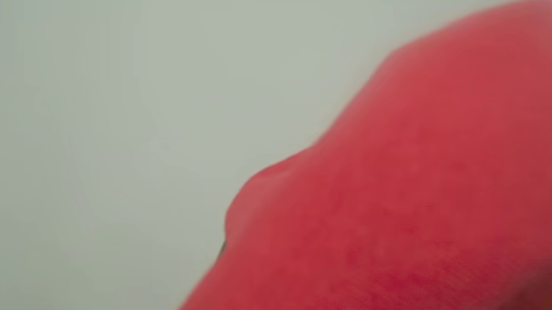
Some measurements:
Find the depth of the surface at (x=53, y=229). [m] Roughly is fine.
0.70 m

Give me the range from the camera to the surface at (x=51, y=220). [m] Roughly is fine.
0.69 m

Tell me how far it is between the surface at (x=55, y=60) and the surface at (x=53, y=229). [m] Roughly is fine.
0.29 m

What's the depth of the surface at (x=400, y=13) in this frame (m)? Roughly is fine.
0.57 m

Where along the depth axis is the surface at (x=55, y=60), counting from the camera (m)? Roughly is fine.
0.62 m

Estimate the camera's range to the surface at (x=173, y=182). [m] Roughly is fine.
0.66 m

Say the depth of the surface at (x=239, y=92). [m] Roughly is fine.
0.61 m

What's the camera's distance to the surface at (x=157, y=236) (m)? Roughly is fine.
0.69 m

